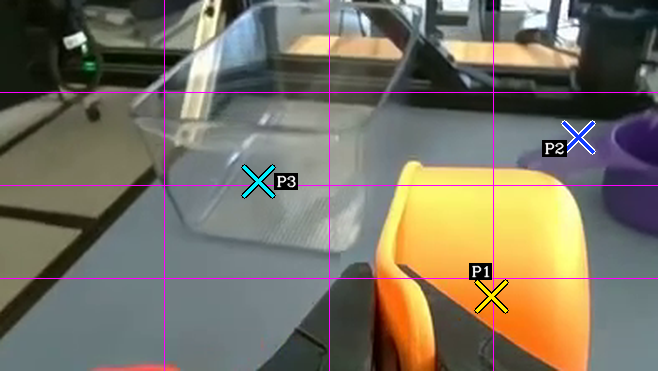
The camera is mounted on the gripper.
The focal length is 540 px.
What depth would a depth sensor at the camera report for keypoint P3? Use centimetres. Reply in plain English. Estimated at 33.0 cm.
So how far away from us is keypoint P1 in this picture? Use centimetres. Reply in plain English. It's 12.1 cm away.
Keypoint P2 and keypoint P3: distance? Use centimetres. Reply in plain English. It's about 28.4 cm.
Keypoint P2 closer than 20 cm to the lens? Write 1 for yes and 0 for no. 0
